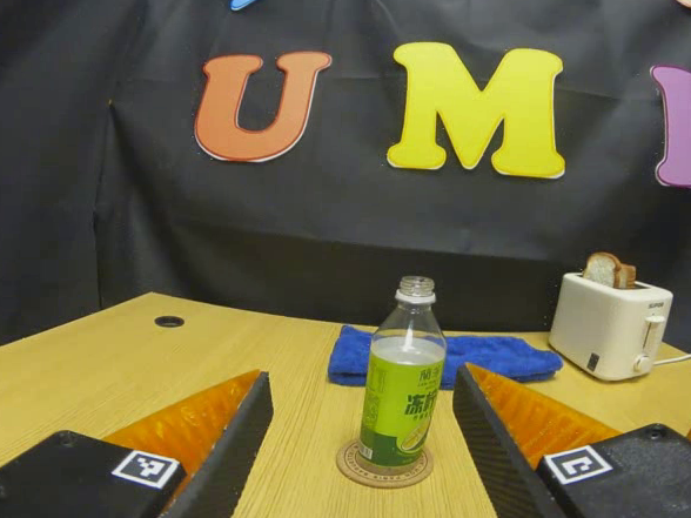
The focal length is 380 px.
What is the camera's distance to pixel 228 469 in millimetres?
95

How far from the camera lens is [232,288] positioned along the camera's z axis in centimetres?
72.5

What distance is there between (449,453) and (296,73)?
2.483ft

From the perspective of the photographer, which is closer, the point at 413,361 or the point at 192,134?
the point at 413,361

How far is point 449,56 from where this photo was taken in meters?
0.589

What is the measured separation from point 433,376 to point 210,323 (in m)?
0.463

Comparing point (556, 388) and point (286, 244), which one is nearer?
point (556, 388)

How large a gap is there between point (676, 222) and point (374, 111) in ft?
2.195

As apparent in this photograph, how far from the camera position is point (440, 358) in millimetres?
251

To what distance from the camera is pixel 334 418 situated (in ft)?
1.217

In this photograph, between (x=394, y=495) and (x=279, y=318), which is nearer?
(x=394, y=495)

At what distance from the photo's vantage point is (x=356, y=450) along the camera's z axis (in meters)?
0.310

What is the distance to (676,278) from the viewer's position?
54.9cm

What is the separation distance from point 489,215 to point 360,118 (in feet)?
1.010

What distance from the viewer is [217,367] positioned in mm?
457

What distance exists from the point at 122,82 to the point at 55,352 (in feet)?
2.431

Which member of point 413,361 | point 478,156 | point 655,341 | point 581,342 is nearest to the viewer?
point 413,361

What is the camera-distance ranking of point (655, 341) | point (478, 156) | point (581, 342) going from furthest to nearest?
point (478, 156) > point (581, 342) > point (655, 341)

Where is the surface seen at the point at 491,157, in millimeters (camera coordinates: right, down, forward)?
(254, -194, 592)

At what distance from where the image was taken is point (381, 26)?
0.626 meters

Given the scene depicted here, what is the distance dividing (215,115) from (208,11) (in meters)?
0.367

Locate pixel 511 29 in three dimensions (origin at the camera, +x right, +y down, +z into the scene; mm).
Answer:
(330, -504, 556)

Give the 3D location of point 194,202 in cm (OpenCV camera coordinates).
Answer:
(-30.6, -12.3, 70.8)
